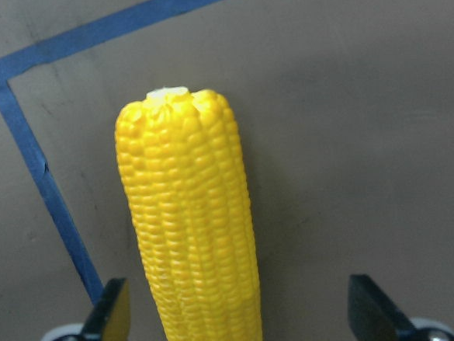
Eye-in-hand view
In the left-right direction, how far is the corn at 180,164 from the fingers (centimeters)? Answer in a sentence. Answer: The horizontal offset in the image from the tool tip to the corn at 180,164 is 2.2 centimeters left.
